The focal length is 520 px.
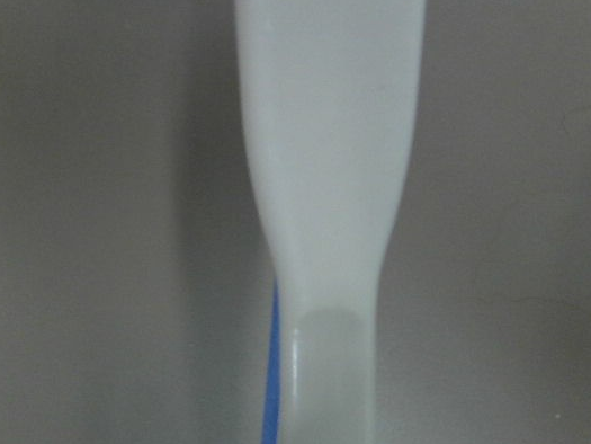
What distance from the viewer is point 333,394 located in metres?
0.134

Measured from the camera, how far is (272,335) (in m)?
0.332

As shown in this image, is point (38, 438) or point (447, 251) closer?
point (447, 251)

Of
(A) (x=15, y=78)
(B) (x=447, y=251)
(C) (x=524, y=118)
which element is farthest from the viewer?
(B) (x=447, y=251)

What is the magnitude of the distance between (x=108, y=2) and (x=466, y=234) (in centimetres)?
24.5

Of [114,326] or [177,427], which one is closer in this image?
[114,326]

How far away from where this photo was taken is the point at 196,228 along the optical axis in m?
0.310

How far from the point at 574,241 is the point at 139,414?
0.297 m

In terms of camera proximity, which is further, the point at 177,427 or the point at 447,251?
the point at 177,427

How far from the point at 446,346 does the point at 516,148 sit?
0.431 feet

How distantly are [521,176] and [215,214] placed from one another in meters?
0.183

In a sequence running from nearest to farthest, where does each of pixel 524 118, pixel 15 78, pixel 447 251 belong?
pixel 15 78, pixel 524 118, pixel 447 251

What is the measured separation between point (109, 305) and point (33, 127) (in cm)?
11.5

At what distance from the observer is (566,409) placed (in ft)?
1.178

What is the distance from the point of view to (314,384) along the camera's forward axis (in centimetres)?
13.4

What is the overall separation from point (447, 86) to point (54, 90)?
22.1 centimetres

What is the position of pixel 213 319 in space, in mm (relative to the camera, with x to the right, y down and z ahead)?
(-52, 61, 327)

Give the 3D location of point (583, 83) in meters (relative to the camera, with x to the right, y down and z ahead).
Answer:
(0.164, -0.079, 0.299)

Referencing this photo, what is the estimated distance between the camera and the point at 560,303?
337mm

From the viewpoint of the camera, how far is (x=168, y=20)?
0.909 feet

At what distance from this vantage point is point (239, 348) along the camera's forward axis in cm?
33.4

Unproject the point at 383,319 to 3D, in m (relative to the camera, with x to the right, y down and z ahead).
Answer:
(0.055, 0.061, 0.333)

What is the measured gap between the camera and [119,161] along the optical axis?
0.975ft
